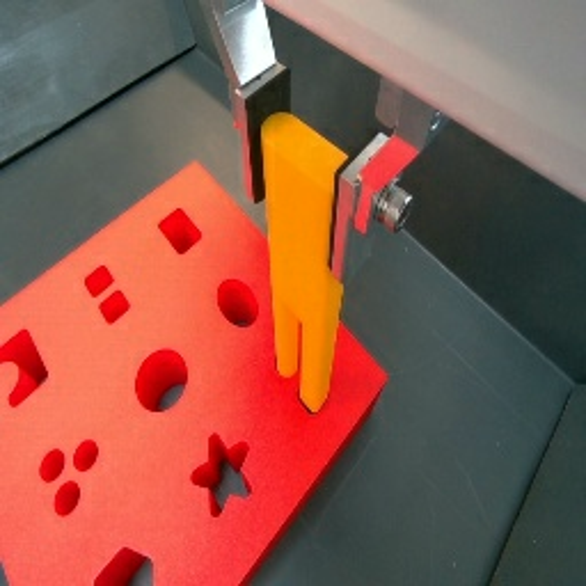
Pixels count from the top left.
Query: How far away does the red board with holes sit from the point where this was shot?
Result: The camera is 0.232 m from the red board with holes.
